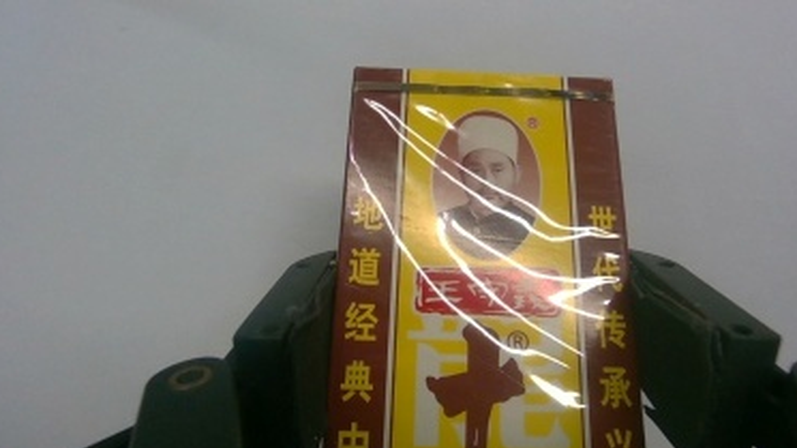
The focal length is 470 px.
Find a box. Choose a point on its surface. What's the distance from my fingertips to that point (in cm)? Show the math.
Where the fingertips would meet: pixel (475, 284), depth ≈ 11.2 cm
Box: pixel (485, 389), depth ≈ 8.0 cm
Ahead = object depth - fingertip depth = 8.0 - 11.2 = -3.2 cm
Right of the fingertips ≈ -0.1 cm
Down from the fingertips ≈ 1.6 cm
Straight-line distance = √(ahead² + right² + down²) = √((-3.2)² + (-0.1)² + 1.6²) = 3.6 cm
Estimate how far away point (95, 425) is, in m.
0.133
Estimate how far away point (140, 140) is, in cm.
16.5
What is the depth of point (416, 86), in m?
0.095
